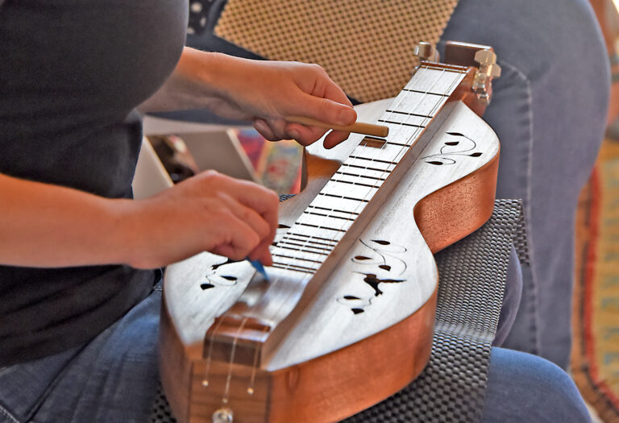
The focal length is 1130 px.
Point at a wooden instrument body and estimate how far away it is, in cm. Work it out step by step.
Pixel: (348, 302)
Edges: (181, 420), (498, 147)
Size in the image = √((498 - 181)² + (420 - 147)²) = 418 px
Actual size ≈ 36.0 cm
Distance = focal length · actual size / size in the image = 1130 · 36.0 / 418 = 97.3 cm
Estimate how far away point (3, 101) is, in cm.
98.4
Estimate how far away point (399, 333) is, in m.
0.946
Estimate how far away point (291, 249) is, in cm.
102.9
